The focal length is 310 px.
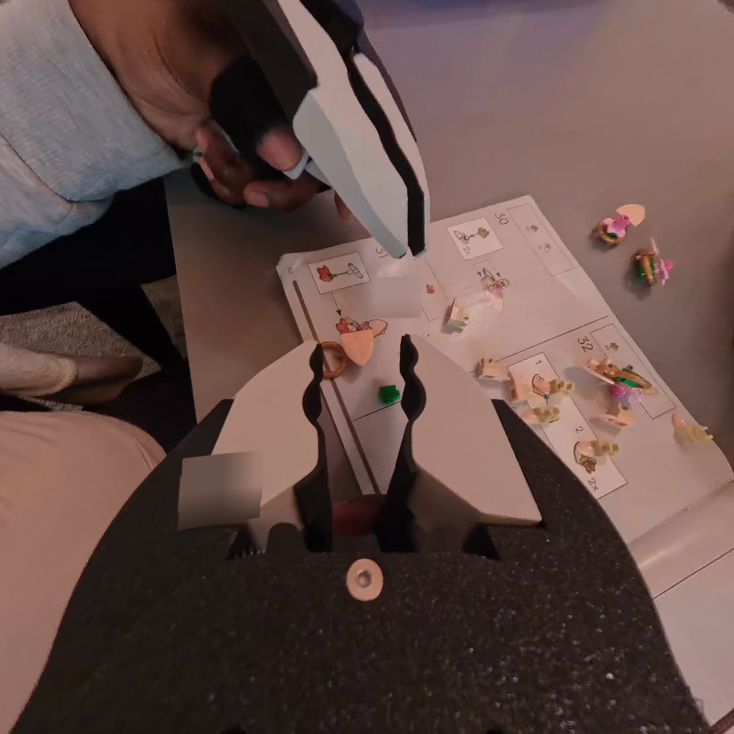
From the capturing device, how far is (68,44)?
13.5cm

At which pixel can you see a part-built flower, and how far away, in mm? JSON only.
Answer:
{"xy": [619, 377], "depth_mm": 160}

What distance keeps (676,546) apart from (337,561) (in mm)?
180

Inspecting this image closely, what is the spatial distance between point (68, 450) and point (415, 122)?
317mm

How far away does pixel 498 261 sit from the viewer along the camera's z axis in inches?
7.50

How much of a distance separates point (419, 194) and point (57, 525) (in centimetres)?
23.3

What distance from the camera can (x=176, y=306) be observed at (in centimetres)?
91.3

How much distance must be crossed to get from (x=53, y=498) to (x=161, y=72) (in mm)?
210

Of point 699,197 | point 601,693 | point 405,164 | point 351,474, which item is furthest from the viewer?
point 699,197

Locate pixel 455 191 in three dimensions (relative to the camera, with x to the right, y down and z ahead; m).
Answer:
(0.060, -0.118, 0.207)

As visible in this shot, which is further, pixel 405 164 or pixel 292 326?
pixel 292 326

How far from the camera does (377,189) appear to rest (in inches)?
4.18

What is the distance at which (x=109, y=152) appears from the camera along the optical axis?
0.165 metres

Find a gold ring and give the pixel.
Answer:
(332,359)

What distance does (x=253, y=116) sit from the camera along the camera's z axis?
10.9 centimetres

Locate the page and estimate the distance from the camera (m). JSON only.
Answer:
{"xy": [474, 279], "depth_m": 0.185}

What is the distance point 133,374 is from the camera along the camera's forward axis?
301 millimetres

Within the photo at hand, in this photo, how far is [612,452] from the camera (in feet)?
0.487

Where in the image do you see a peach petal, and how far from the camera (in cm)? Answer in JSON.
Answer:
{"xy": [359, 349], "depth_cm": 15.5}

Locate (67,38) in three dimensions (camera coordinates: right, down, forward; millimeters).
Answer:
(-130, -143, 134)

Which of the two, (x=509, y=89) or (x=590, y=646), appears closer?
(x=590, y=646)
